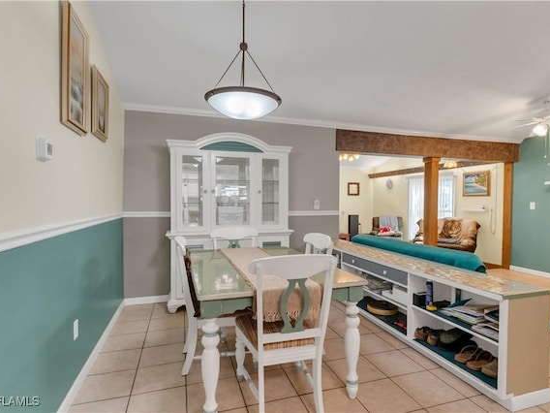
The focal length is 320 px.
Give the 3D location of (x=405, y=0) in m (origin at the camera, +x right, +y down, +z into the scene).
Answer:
(0.90, -1.41, 2.15)

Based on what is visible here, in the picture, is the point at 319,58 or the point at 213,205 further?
the point at 213,205

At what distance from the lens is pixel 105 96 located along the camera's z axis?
107 inches

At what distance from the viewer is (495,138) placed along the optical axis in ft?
16.8

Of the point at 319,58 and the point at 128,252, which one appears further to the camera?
the point at 128,252

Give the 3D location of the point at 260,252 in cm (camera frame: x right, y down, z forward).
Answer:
(-12, 39, 271)

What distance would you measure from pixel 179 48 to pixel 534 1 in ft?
8.73

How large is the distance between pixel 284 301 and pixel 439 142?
4.31m

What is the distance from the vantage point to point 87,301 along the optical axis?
2.21 m

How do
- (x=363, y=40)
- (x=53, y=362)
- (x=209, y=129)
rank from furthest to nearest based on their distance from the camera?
(x=209, y=129)
(x=363, y=40)
(x=53, y=362)

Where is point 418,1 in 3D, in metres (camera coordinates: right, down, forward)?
(0.99, -1.41, 2.16)

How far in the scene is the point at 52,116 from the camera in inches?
64.2

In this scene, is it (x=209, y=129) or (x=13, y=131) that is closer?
(x=13, y=131)

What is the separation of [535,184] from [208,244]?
5293mm

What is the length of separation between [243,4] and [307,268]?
6.01ft

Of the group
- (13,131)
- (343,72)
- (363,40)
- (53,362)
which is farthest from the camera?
(343,72)

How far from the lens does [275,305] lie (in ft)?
5.30

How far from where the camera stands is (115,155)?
10.5ft

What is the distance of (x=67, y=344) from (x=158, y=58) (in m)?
2.33

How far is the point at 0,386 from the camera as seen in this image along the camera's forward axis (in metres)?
1.16

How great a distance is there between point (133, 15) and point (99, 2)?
21 cm

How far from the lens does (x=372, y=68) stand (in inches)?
119

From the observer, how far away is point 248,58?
282 centimetres
